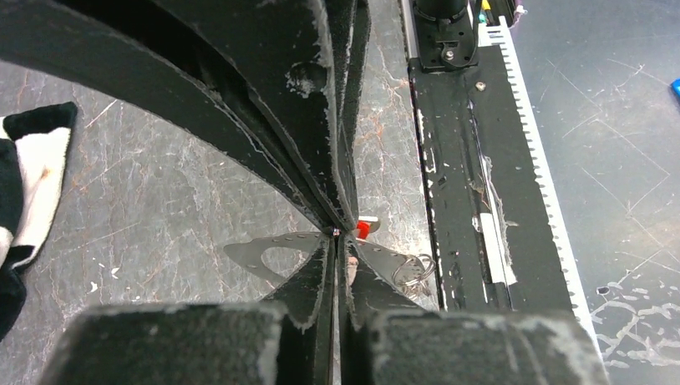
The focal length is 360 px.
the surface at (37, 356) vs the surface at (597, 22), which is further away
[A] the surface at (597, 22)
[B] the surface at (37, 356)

[A] the surface at (597, 22)

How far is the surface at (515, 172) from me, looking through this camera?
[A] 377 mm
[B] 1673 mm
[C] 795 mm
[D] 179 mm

[A] 377 mm

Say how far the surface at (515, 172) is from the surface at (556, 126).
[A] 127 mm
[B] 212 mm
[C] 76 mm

[C] 76 mm

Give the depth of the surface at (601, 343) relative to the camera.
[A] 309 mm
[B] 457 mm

[A] 309 mm

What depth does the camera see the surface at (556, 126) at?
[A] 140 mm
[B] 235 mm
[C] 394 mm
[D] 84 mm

[C] 394 mm

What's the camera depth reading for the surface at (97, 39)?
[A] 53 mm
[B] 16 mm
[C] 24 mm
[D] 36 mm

[A] 53 mm

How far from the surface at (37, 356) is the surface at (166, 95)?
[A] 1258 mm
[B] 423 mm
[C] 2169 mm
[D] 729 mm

[B] 423 mm

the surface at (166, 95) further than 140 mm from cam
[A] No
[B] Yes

[A] No

